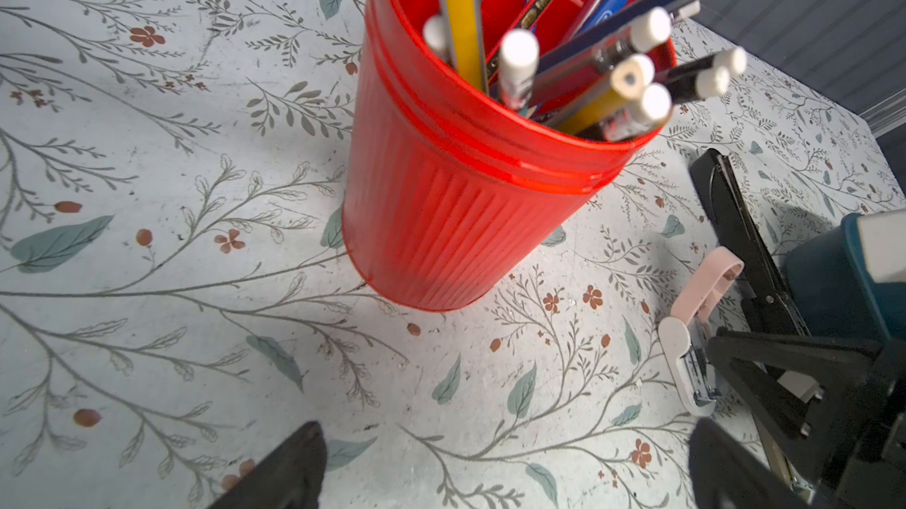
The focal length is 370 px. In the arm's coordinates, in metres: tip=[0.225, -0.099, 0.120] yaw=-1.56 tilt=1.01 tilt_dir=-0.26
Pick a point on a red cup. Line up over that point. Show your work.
Red cup: at (464, 181)
Spot straight below the gripper: (415, 443)
Offset right in the image ≈ -0.017 m (measured in the arm's xy plane; from this camera angle, the point appears right of the landing spot)
Offset up in the image ≈ 0.061 m
Image right, in the arm's axes = (cos(yaw), sin(yaw)) = (cos(-1.56), sin(-1.56)) = (0.011, -1.000)
Image up, in the arm's axes = (-sin(yaw), cos(yaw)) = (1.000, 0.011)
Move = offset right × image right + offset up × image up = -0.017 × (0.011, -1.000) + 0.061 × (1.000, 0.011) = (0.061, 0.018) m
Goal = tip + move = (0.225, -0.099) + (0.061, 0.018) = (0.286, -0.081) m
Length of the move = √(0.061² + 0.018²) = 0.064 m
Lined up before the move (within 0.02 m)? 0.064 ≥ 0.02, so no
